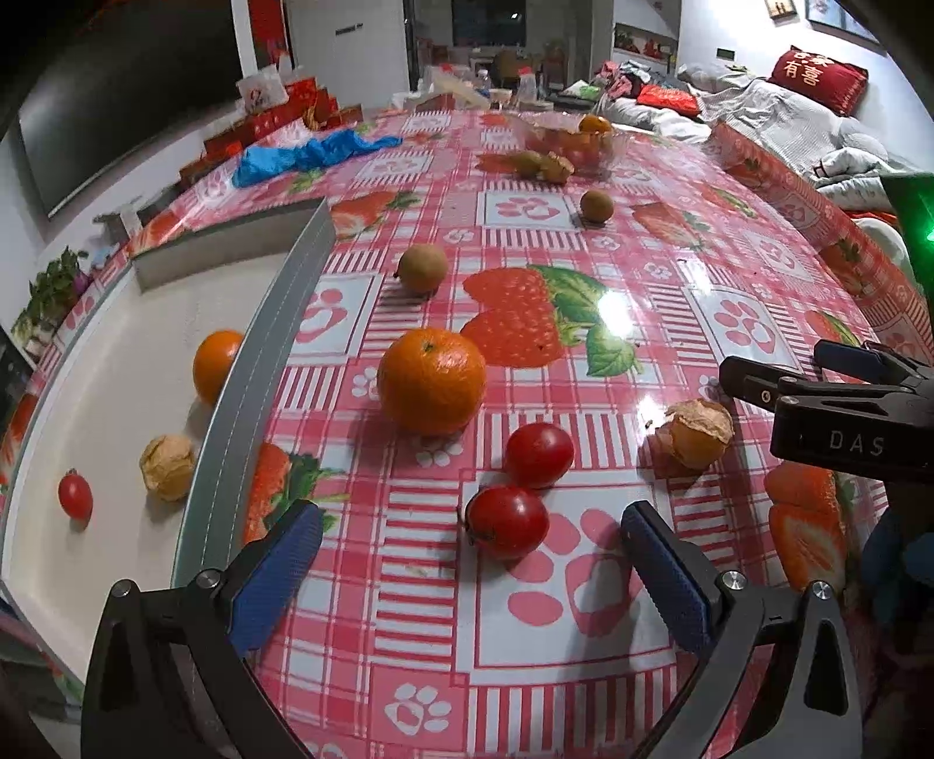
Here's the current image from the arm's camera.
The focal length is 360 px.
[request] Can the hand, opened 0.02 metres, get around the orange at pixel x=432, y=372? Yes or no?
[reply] No.
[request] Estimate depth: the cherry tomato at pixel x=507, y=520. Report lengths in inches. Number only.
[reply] 3.8
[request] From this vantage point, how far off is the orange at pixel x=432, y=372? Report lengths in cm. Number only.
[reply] 11.4
